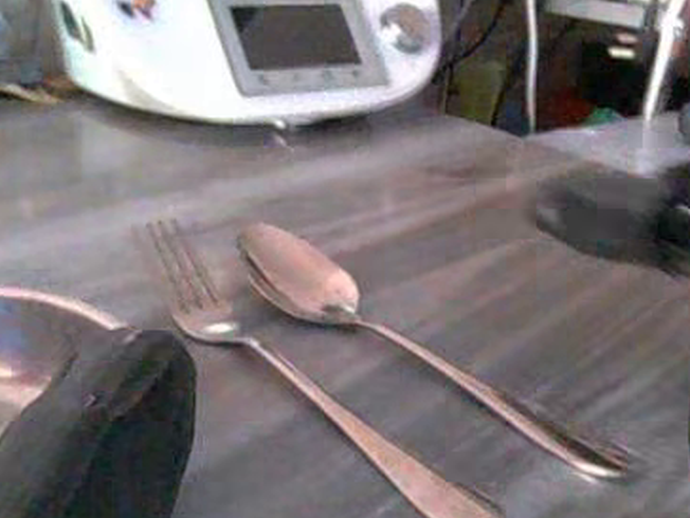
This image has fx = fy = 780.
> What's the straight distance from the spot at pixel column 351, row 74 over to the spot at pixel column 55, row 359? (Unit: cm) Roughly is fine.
38 cm
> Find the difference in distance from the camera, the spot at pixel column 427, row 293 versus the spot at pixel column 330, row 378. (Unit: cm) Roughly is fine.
7 cm
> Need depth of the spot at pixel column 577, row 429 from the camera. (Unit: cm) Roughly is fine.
24 cm
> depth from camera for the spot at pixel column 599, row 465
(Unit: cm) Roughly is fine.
22 cm
